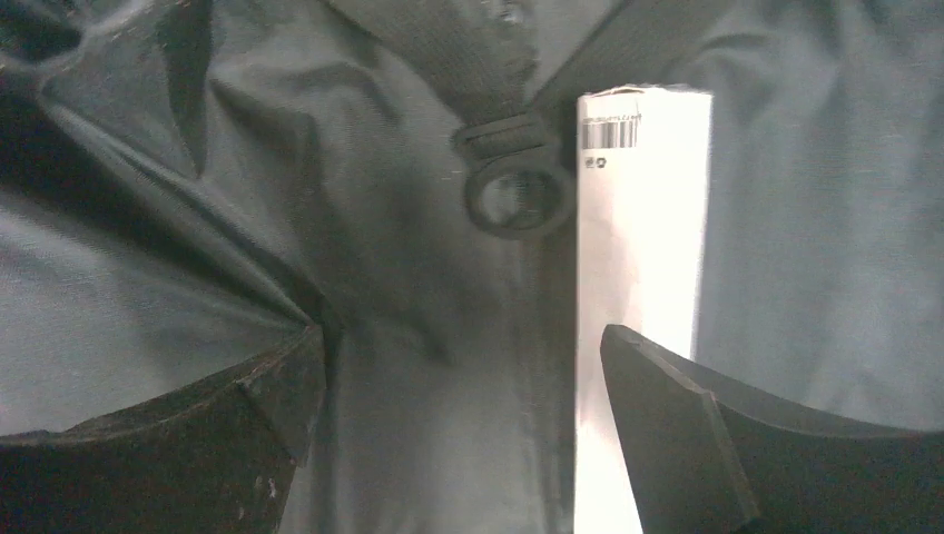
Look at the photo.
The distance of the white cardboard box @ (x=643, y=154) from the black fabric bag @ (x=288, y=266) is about 111 mm.
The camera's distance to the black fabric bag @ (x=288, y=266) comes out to 148 mm.
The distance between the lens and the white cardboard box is 137 mm.
